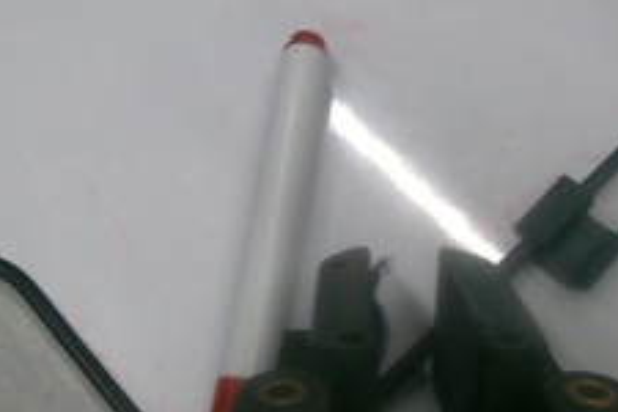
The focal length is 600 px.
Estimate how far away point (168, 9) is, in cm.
14.3
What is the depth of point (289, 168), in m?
0.125
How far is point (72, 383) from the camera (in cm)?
11.6
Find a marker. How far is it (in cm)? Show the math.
Location: (298, 124)
Edge pixels: (247, 237), (298, 248)
Apparent size = √((298 - 247)² + (248 - 237)²) = 52 px
Physical size ≈ 1.1 cm
Depth = focal length · physical size / apparent size = 600 · 1.1 / 52 = 12.7 cm
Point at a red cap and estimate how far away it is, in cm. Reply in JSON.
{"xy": [306, 37], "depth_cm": 13.5}
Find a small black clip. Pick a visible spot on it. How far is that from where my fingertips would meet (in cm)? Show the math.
Where the fingertips would meet: pixel (403, 317), depth ≈ 11.2 cm
Small black clip: pixel (580, 248), depth ≈ 12.0 cm
Ahead = object depth - fingertip depth = 12.0 - 11.2 = 0.8 cm
Right of the fingertips ≈ 3.6 cm
Down from the fingertips ≈ -1.3 cm
Straight-line distance = √(ahead² + right² + down²) = √(0.8² + 3.6² + (-1.3)²) = 3.9 cm
